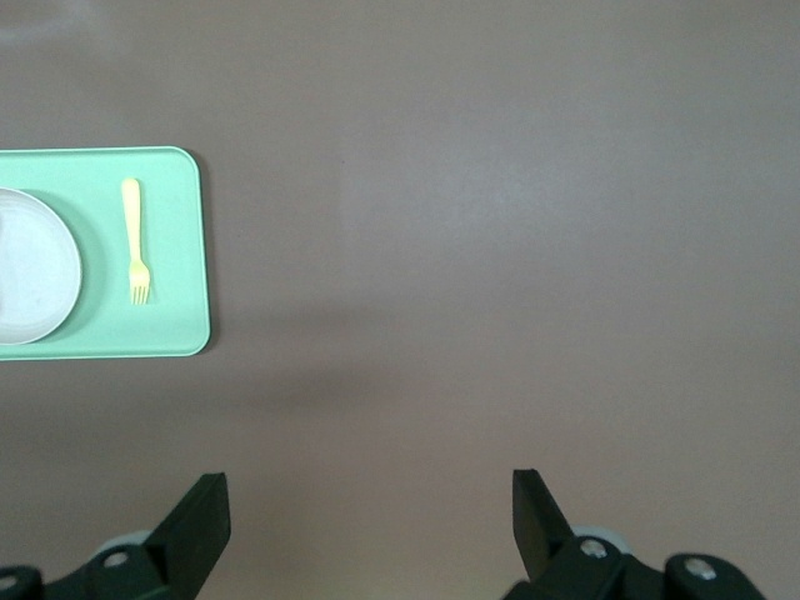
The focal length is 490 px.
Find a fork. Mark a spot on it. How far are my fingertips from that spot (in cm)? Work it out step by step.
Where the fingertips would meet: at (371, 478), depth ≈ 16.4 cm
Fork: at (131, 238), depth ≈ 61.3 cm
Forward = object depth - fingertip depth = 61.3 - 16.4 = 44.9 cm
Right of the fingertips ≈ -33.5 cm
Down from the fingertips ≈ -14.1 cm
Total distance = sqrt(forward^2 + right^2 + down^2) = sqrt(44.9^2 + (-33.5)^2 + (-14.1)^2) = 57.8 cm
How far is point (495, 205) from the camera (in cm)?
61.0
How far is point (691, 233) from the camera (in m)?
0.614
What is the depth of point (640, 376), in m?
0.636
